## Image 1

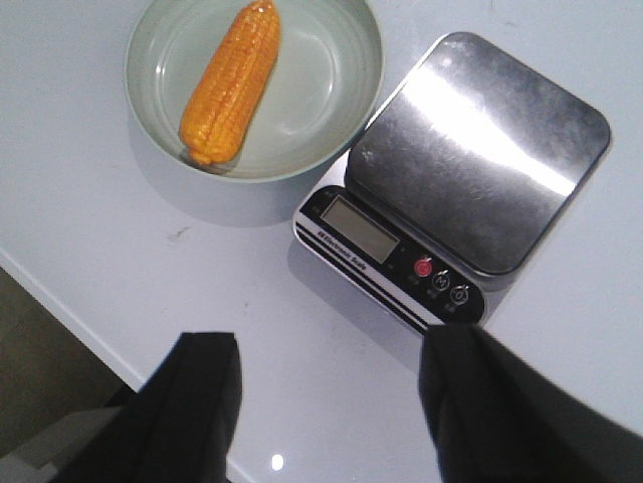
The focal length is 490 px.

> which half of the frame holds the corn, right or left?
left
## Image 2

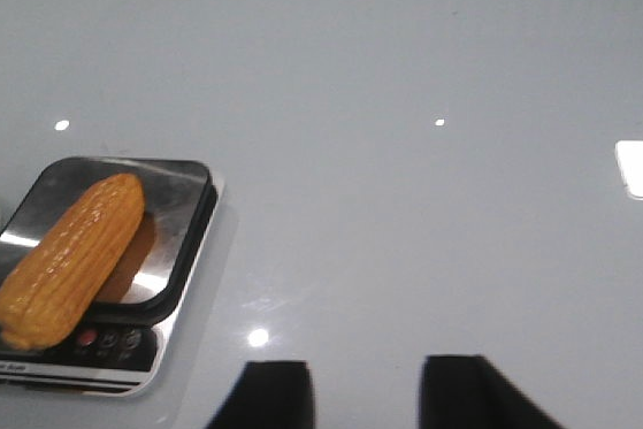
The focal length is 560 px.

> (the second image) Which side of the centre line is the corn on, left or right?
left
